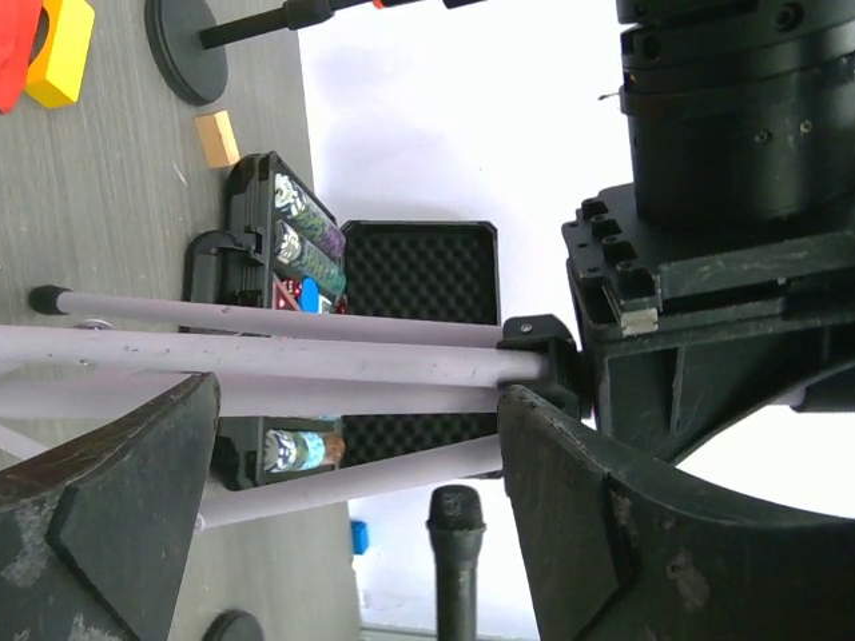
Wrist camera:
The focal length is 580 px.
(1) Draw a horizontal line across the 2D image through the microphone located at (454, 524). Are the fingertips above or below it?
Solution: Above
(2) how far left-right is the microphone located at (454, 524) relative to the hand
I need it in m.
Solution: Right: 0.07 m
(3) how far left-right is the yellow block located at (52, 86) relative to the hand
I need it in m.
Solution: Left: 0.20 m
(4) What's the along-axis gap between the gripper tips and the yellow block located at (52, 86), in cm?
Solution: Roughly 27 cm
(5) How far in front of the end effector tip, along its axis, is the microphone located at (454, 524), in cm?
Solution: Roughly 9 cm
